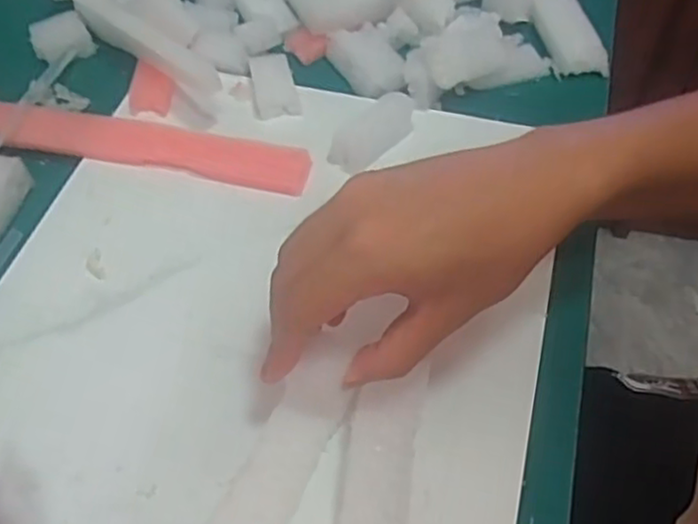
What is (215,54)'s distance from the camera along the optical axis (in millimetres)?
496

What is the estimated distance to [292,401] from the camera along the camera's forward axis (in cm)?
32.7

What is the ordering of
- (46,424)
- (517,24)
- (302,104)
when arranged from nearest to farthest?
1. (46,424)
2. (302,104)
3. (517,24)

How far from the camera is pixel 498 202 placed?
0.909 ft

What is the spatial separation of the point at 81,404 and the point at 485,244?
8.63 inches

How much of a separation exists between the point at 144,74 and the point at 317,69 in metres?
0.12

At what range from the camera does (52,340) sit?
0.37 metres

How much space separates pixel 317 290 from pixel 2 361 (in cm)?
19.7

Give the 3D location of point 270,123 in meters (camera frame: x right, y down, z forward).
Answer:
(-0.052, -0.092, 0.469)

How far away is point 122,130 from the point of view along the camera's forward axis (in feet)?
1.49

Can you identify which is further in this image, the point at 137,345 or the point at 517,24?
the point at 517,24

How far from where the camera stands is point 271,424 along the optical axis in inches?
12.83

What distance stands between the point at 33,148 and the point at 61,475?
0.740 feet

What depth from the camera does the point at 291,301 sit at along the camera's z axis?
0.29 m

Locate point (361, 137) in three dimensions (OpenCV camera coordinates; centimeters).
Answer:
(0.8, -7.9, 45.3)

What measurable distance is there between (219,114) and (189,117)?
0.02 meters

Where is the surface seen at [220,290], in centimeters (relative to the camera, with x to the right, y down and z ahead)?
(-7.2, 1.7, 39.2)

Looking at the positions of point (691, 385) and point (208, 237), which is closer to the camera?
point (208, 237)

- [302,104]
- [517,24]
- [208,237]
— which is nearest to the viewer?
[208,237]

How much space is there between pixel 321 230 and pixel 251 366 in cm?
11.4

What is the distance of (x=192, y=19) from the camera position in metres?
0.50

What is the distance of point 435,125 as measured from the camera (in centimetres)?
46.9
